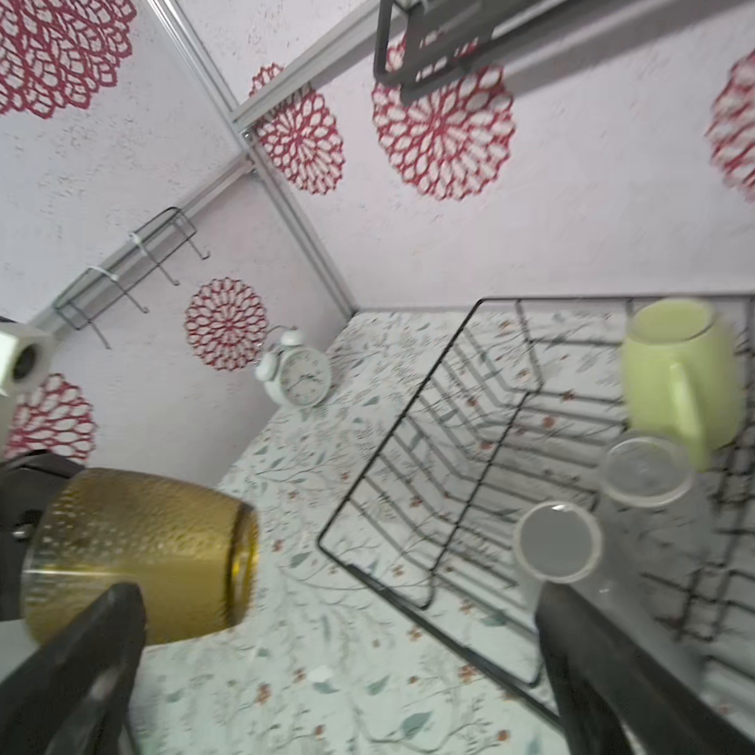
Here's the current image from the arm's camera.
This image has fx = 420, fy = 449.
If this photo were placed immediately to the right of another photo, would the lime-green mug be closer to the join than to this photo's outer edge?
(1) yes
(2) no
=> 2
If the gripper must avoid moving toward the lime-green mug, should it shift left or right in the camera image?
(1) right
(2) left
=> 2
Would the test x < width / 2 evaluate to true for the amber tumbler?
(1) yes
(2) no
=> 1
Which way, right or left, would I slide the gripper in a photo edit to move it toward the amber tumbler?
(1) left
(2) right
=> 1
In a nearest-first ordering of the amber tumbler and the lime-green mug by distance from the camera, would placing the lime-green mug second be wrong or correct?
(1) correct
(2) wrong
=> 1
